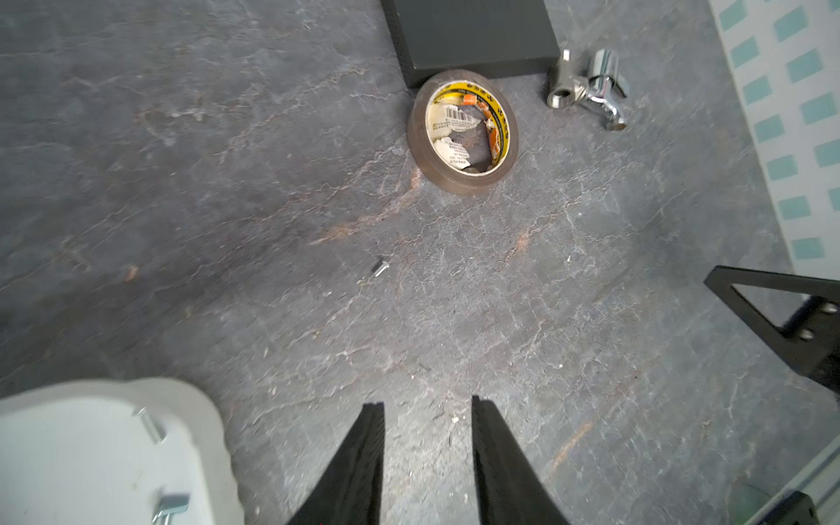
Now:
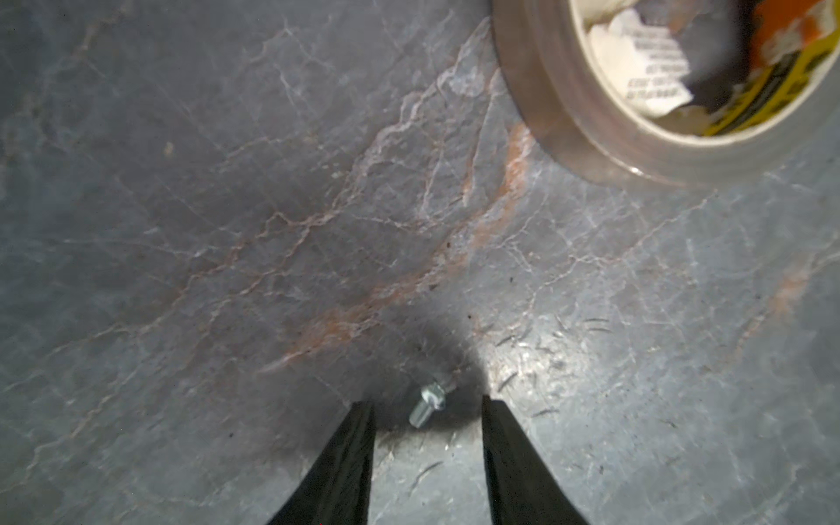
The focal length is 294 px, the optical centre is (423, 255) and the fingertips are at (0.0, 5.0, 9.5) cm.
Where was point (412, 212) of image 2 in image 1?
[376, 190]
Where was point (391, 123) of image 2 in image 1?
[371, 159]
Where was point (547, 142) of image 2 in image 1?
[426, 173]
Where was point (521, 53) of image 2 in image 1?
[415, 144]
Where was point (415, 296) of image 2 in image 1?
[375, 222]
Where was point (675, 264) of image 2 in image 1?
[476, 224]
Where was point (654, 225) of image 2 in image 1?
[467, 208]
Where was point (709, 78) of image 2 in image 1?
[480, 162]
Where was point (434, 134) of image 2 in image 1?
[386, 165]
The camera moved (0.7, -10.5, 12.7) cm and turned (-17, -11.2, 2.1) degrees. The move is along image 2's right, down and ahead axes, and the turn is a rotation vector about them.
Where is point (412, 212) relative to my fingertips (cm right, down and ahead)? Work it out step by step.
Match in image 1: (376, 190)
Lens distortion: small
Corrected for the turn = (376, 190) rotated by (17, 11.2, -2.1) degrees = (428, 91)
Parallax in y = 91 - 212 = -121 px
Pixels from centre = 91 - 255 = -164 px
Depth = (focal length * move down - pixels from centre * move ahead) / parallax = (294 * (-10.5) - (-164) * 12.7) / (-121) = (-3087 - (-2082.8)) / (-121) = -1004.2 / (-121) = 8.3 cm
Right of the camera = (x - centre x) * depth / focal length = (412 - 423) * 8.3 / 294 = -0.3 cm
Down from the camera = (y - centre y) * depth / focal length = (212 - 255) * 8.3 / 294 = -1.2 cm
Offset = (right, down, depth) - fingertips = (-0.3, -1.2, 8.3) - (0.0, 5.0, 9.5) = (-0.3, -6.2, -1.2) cm
Between the fingers? no
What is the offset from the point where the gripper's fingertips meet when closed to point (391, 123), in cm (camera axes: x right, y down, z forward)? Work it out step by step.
Match in image 1: (371, 159)
Lens distortion: small, but non-square pixels can throw off triangulation
Depth by eye ~ 8.4 cm
Right of the camera ~ -0.9 cm
Down from the camera ~ -3.6 cm
Offset = (right, down, depth) - fingertips = (-0.9, -3.6, 8.4) - (0.0, 5.0, 9.5) = (-0.9, -8.6, -1.1) cm
Between the fingers? no
